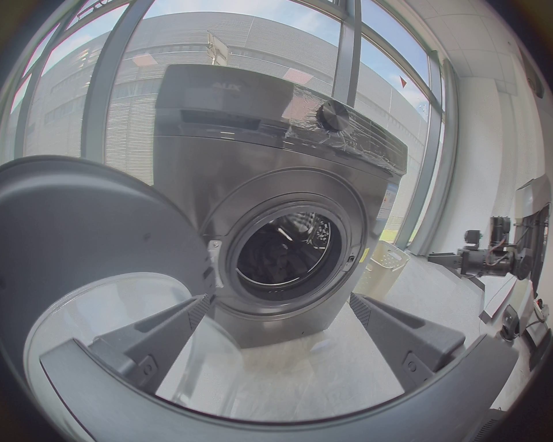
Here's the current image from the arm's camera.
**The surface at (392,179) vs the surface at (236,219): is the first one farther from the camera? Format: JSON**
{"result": true}

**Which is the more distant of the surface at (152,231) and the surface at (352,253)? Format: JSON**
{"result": "surface at (352,253)"}

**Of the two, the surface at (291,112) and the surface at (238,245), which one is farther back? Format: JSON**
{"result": "surface at (238,245)"}

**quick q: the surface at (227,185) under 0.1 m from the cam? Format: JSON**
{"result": false}

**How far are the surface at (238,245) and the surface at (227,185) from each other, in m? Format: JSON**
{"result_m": 0.122}

